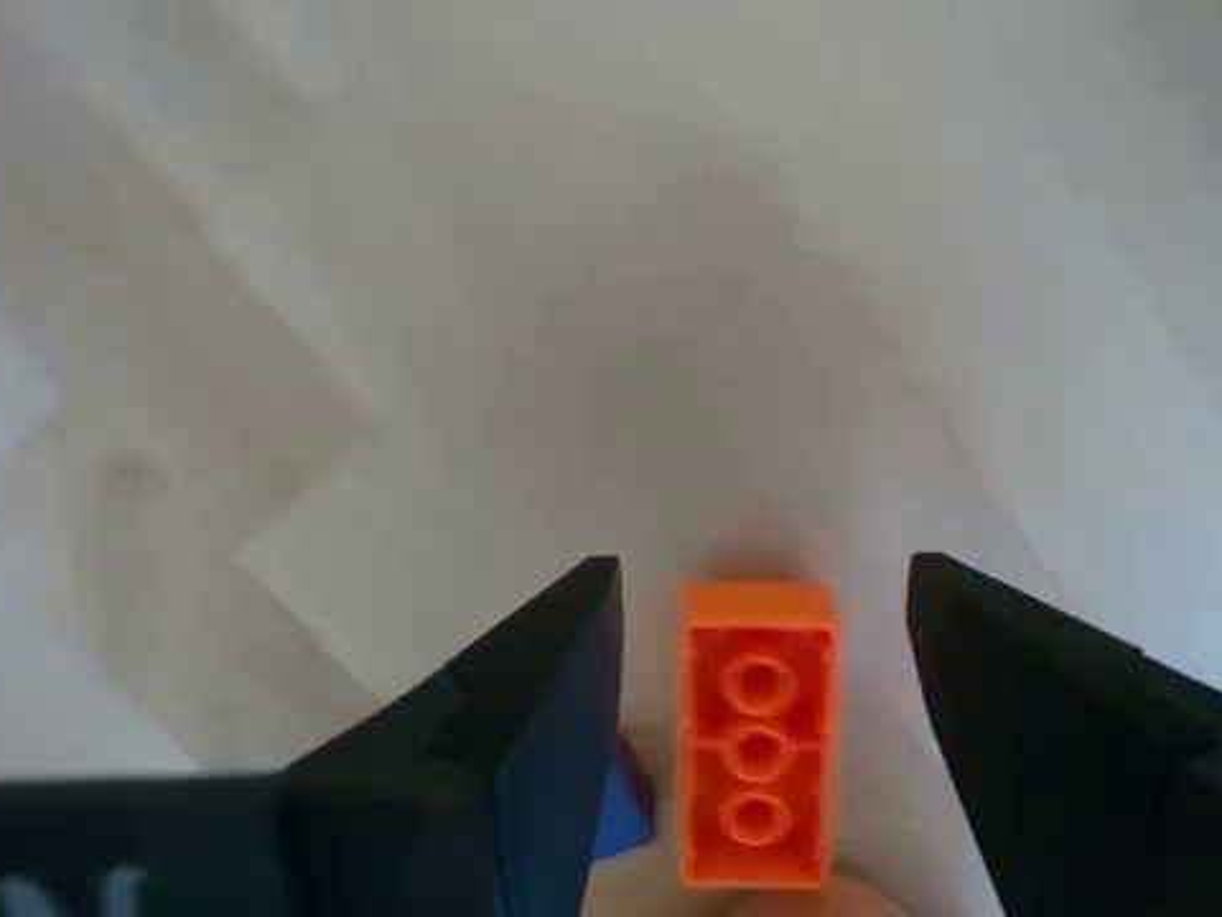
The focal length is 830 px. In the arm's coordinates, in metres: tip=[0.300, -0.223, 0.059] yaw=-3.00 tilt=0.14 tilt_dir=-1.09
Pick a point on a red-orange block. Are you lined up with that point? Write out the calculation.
Red-orange block: pixel (757, 739)
Going straight down, the gripper lands at: (762, 487)
Offset right in the picture ≈ -0.001 m
Offset up in the picture ≈ -0.044 m
Picture right, in the arm's axes = (cos(yaw), sin(yaw)) = (cos(-3.00), sin(-3.00)) = (-0.990, -0.141)
Picture up, in the arm's axes = (-sin(yaw), cos(yaw)) = (0.141, -0.990)
Move = offset right × picture right + offset up × picture up = -0.001 × (-0.990, -0.141) + (-0.044) × (0.141, -0.990) = (-0.005, 0.044) m
New position = tip + move = (0.300, -0.223) + (-0.005, 0.044) = (0.295, -0.179) m
Length of the move = √((-0.005)² + 0.044²) = 0.044 m
Lined up (within 0.02 m)? 0.044 ≥ 0.02, so no
